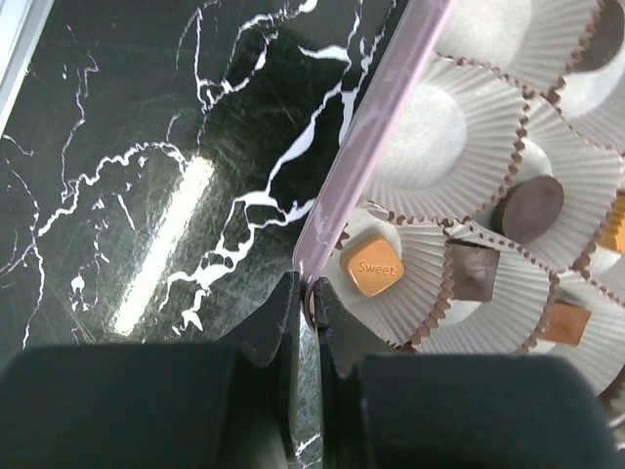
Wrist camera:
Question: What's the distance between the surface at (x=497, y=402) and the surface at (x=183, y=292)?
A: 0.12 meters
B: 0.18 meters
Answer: B: 0.18 meters

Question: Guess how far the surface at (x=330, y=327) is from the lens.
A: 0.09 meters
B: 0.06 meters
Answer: A: 0.09 meters

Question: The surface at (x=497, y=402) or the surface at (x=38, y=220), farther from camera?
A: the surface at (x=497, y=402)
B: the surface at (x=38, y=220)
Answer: B: the surface at (x=38, y=220)

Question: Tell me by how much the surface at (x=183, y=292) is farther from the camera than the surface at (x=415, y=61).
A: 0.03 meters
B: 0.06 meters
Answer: B: 0.06 meters

